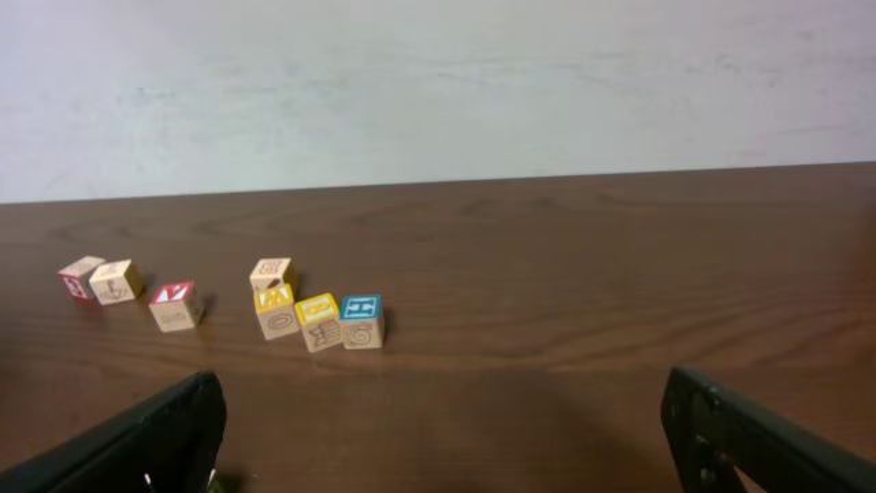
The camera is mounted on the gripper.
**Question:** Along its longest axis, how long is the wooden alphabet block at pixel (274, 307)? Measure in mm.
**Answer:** 40

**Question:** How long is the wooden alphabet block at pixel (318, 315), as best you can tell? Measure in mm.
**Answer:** 39

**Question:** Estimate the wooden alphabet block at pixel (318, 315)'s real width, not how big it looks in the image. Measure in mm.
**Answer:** 27

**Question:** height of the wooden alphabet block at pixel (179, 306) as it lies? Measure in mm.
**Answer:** 31

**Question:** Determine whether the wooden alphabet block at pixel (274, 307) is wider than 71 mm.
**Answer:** No

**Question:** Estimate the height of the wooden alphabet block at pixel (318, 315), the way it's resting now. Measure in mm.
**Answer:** 31

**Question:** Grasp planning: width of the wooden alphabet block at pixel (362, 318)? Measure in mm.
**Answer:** 30

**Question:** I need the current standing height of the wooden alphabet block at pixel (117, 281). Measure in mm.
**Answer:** 32

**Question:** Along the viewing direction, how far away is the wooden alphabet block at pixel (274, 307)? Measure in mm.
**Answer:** 350

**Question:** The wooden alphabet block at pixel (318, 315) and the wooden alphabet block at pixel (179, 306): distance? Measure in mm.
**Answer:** 128

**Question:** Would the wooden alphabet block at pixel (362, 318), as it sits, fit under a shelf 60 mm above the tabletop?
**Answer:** Yes

